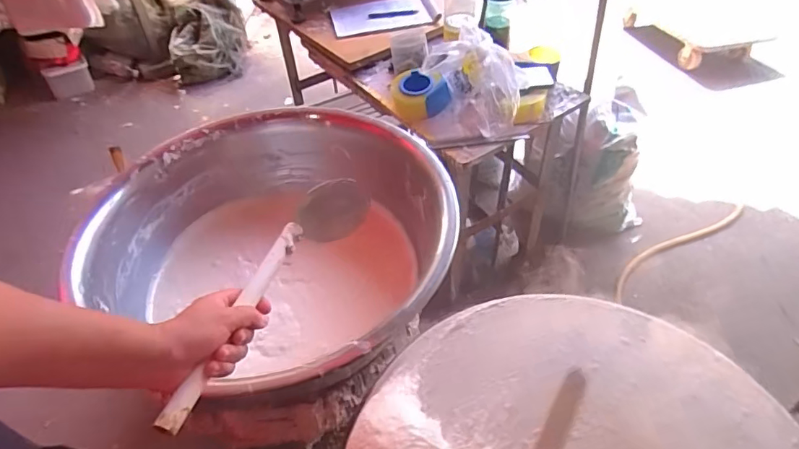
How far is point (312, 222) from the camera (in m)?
0.515
